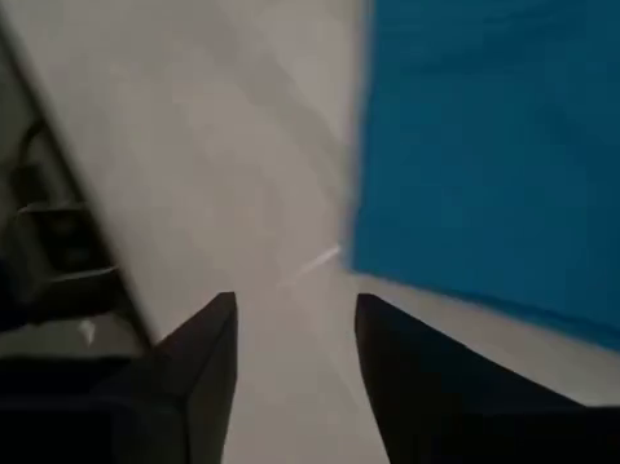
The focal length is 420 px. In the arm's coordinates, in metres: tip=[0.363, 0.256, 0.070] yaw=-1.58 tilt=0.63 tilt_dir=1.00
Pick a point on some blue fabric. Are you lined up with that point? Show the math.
Blue fabric: pixel (511, 212)
Going straight down, the gripper lands at: (376, 273)
Error right in the picture ≈ 0.047 m
Error up in the picture ≈ 0.024 m
Picture right, in the arm's axes = (cos(yaw), sin(yaw)) = (cos(-1.58), sin(-1.58)) = (-0.009, -1.000)
Picture up, in the arm's axes = (-sin(yaw), cos(yaw)) = (1.000, -0.009)
Move = error right × picture right + error up × picture up = 0.047 × (-0.009, -1.000) + 0.024 × (1.000, -0.009) = (0.024, -0.047) m
Target = tip + move = (0.363, 0.256) + (0.024, -0.047) = (0.387, 0.209) m
Distance to move = √(0.024² + (-0.047)²) = 0.053 m
Lined up (within 0.02 m)? 0.053 ≥ 0.02, so no
